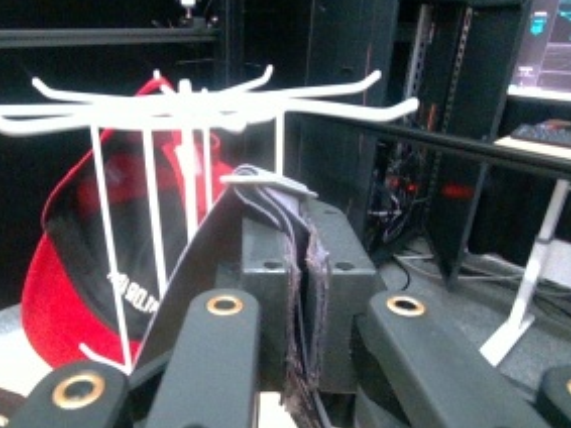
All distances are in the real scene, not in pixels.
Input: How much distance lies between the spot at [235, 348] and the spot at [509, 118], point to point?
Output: 1.69m.
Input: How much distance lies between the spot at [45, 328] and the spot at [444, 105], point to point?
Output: 1.85m.
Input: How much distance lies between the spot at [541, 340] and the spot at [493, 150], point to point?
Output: 0.98m.
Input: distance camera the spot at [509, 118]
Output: 1.53m.
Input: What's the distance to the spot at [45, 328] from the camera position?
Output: 0.39m.
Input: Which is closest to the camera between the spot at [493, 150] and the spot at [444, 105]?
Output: The spot at [493, 150].
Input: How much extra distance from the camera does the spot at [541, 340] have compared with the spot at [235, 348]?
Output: 1.59m.
